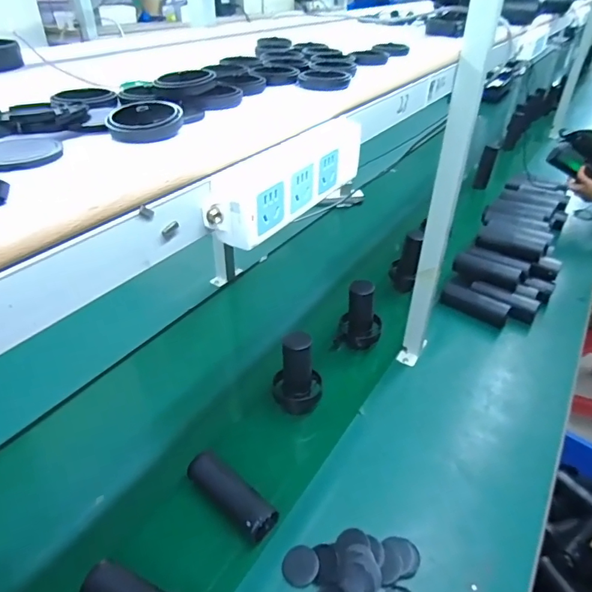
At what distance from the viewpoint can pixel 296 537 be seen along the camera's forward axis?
68.0 centimetres

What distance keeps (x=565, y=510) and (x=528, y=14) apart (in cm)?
117.5

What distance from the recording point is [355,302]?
3.207 feet

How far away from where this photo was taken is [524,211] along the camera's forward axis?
127.5 centimetres

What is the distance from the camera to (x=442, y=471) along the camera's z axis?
80.4 cm

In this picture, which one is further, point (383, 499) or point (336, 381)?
point (336, 381)

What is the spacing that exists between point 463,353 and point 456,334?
57mm

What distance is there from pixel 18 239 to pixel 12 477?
40.28 inches

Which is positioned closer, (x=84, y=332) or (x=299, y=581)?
(x=299, y=581)

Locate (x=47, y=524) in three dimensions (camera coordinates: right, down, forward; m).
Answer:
(-0.577, 0.530, 1.051)

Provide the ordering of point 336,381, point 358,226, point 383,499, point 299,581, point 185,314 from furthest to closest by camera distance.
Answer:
point 358,226
point 185,314
point 336,381
point 383,499
point 299,581

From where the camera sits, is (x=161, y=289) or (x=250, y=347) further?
(x=250, y=347)

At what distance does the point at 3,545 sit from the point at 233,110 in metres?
1.095

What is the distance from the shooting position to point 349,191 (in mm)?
1620

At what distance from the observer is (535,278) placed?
3.766 ft

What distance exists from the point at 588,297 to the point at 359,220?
760mm

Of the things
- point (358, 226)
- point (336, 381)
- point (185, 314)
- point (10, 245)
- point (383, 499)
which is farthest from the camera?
point (358, 226)

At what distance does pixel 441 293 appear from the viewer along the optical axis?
114.6 centimetres

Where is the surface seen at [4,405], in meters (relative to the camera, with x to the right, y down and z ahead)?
(-0.623, 0.234, 0.969)

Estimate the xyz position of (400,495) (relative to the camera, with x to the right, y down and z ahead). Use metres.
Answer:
(0.176, 0.337, 0.768)

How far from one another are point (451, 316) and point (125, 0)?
1893 millimetres

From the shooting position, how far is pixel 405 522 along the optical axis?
724 mm

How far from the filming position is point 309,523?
0.702m
